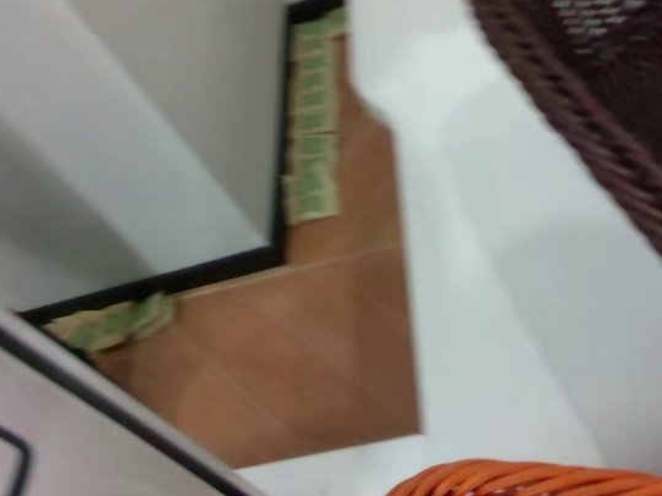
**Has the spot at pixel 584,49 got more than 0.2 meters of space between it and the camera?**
Yep

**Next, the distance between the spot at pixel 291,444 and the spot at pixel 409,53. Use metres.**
0.95 meters

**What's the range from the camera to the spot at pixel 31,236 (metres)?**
1.47 meters

